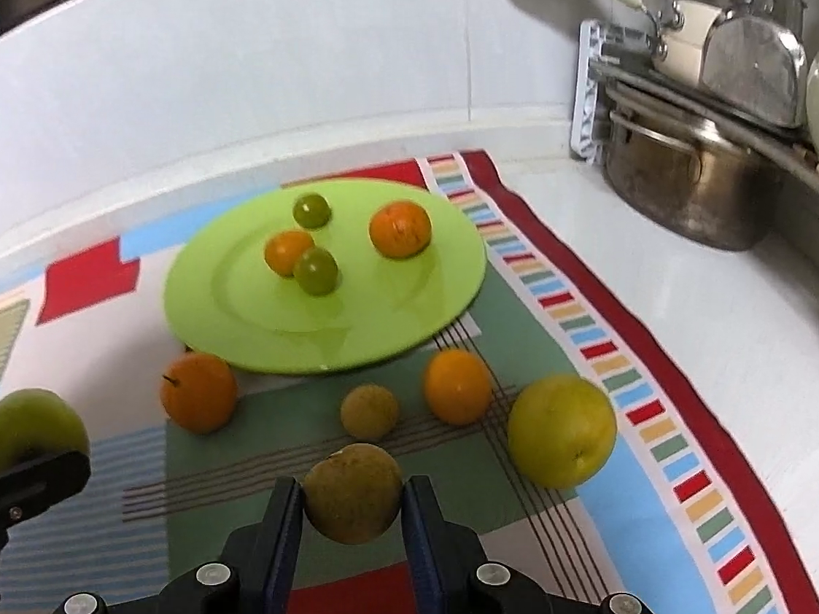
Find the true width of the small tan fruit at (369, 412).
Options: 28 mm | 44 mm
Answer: 28 mm
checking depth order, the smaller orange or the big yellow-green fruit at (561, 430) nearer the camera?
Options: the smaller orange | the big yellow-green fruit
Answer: the big yellow-green fruit
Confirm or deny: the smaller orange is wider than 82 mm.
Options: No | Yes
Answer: No
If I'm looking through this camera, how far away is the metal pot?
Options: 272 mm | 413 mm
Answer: 272 mm
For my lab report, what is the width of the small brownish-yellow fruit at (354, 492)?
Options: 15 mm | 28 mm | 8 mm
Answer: 28 mm
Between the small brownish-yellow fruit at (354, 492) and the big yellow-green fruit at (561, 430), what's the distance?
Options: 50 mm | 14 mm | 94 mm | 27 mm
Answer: 94 mm
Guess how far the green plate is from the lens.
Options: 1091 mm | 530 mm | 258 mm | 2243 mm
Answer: 258 mm
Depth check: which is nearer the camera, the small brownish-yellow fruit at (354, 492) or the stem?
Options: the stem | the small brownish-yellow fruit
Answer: the small brownish-yellow fruit
